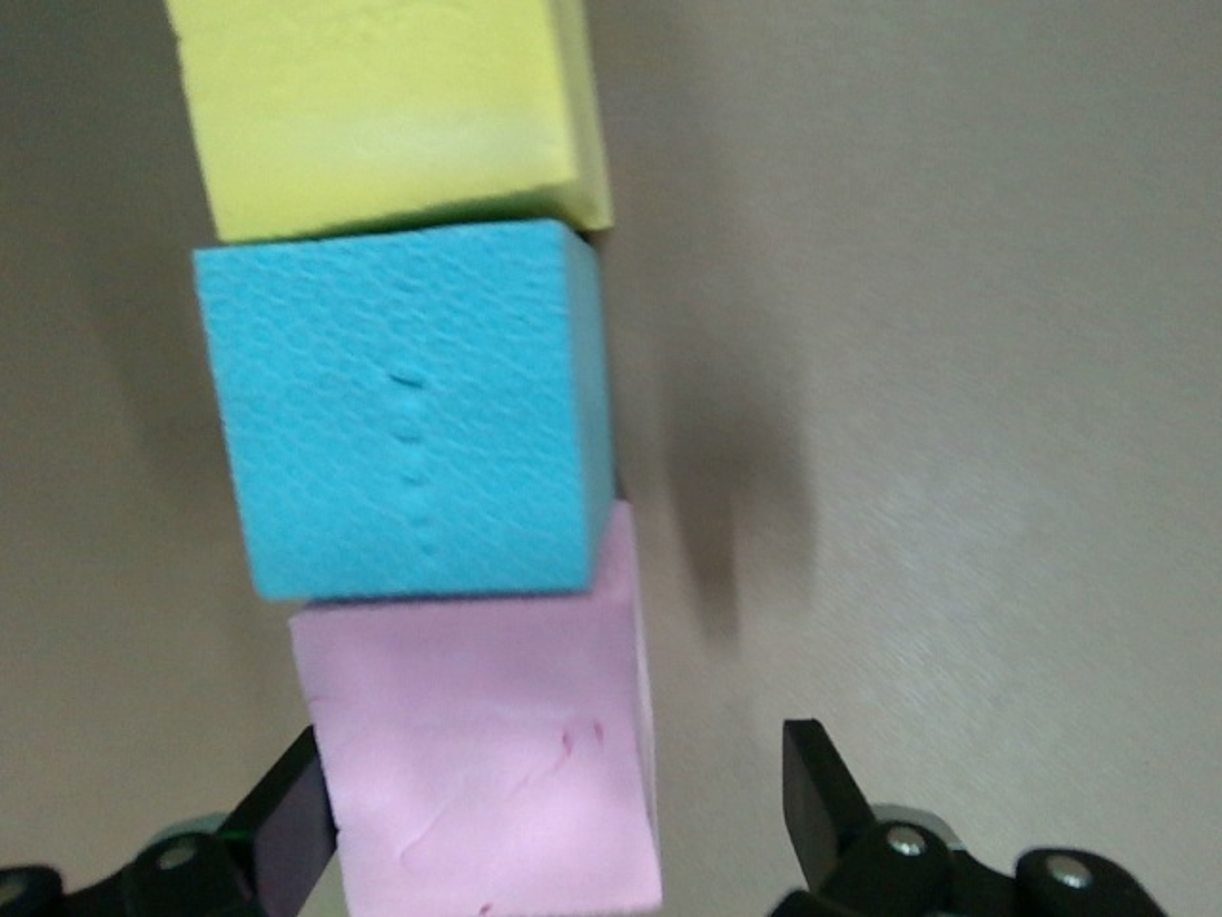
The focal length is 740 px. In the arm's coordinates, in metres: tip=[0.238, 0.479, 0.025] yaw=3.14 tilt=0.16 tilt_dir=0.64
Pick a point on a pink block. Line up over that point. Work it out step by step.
Pink block: at (485, 734)
Where the gripper would land: (566, 730)
Offset right in the picture ≈ -0.009 m
Offset up in the picture ≈ 0.019 m
Picture right, in the arm's axes = (cos(yaw), sin(yaw)) = (cos(3.14), sin(3.14)) = (-1.000, 0.002)
Picture up, in the arm's axes = (-sin(yaw), cos(yaw)) = (-0.002, -1.000)
Move = offset right × picture right + offset up × picture up = -0.009 × (-1.000, 0.002) + 0.019 × (-0.002, -1.000) = (0.009, -0.019) m
Target = tip + move = (0.238, 0.479) + (0.009, -0.019) = (0.247, 0.460) m
Distance to move = √(0.009² + (-0.019)²) = 0.021 m
Lined up before the move (within 0.02 m)? 0.021 ≥ 0.02, so no
